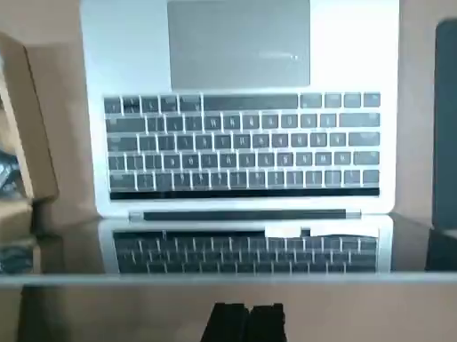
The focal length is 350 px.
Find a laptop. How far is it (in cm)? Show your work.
Pixel: (246, 106)
Edge pixels: (89, 109), (396, 109)
Apparent size = 396 - 89 = 307 px
Real size ≈ 30.6 cm
Distance = focal length * real size / apparent size = 350 * 30.6 / 307 = 34.9 cm
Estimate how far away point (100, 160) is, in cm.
35.0
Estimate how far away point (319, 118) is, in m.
0.341
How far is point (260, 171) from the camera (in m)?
0.348
